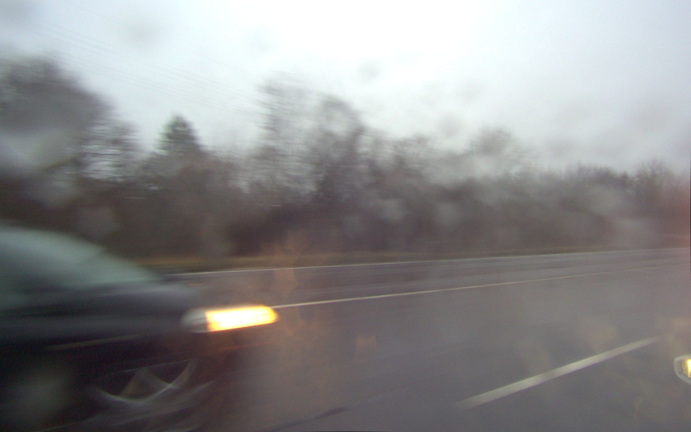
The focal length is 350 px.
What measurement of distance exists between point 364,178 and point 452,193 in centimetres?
1601

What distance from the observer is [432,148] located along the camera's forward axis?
2510 cm

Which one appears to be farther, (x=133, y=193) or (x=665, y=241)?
(x=665, y=241)

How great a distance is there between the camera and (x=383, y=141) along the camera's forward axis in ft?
66.8

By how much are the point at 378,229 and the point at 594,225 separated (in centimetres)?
2171

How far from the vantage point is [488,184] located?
34.4 metres

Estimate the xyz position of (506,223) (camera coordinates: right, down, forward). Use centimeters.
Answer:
(1162, 30, 2599)

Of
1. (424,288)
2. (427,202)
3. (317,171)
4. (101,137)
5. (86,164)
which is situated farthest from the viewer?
(317,171)

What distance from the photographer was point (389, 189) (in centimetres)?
2083

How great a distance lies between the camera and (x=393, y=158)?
22073 mm

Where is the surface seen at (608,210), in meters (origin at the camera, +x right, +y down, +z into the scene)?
(24.15, -0.71, 32.93)

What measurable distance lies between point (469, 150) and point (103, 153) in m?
29.9

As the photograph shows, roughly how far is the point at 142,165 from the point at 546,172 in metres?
34.5

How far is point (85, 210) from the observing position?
13.0 meters

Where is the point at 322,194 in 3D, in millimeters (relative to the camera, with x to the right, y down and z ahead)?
(-1499, -1328, 20813)

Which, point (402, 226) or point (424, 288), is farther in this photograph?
point (402, 226)

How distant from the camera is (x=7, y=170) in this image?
13170mm

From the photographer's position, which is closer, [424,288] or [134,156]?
[424,288]

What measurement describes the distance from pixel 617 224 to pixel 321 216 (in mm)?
29535

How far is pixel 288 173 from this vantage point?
20.3 metres

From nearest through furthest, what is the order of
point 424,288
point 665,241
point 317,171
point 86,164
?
point 424,288, point 86,164, point 317,171, point 665,241

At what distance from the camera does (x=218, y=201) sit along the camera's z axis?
16.7m

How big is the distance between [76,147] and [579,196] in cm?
4105
